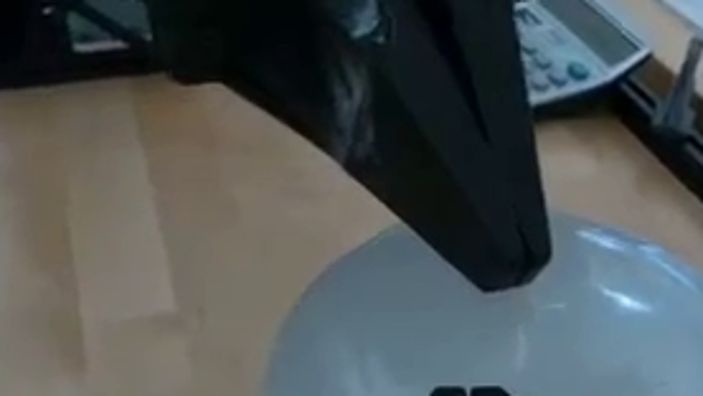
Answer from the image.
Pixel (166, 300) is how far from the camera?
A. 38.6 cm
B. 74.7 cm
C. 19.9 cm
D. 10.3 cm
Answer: A. 38.6 cm
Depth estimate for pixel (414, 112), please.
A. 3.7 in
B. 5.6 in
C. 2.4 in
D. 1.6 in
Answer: B. 5.6 in
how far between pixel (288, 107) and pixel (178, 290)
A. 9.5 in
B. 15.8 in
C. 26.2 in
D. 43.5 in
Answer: A. 9.5 in
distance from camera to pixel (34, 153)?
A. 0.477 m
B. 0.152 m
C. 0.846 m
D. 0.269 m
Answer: A. 0.477 m
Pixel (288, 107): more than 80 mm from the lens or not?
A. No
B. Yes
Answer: B. Yes
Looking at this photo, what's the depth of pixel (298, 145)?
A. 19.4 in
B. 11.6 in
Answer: A. 19.4 in
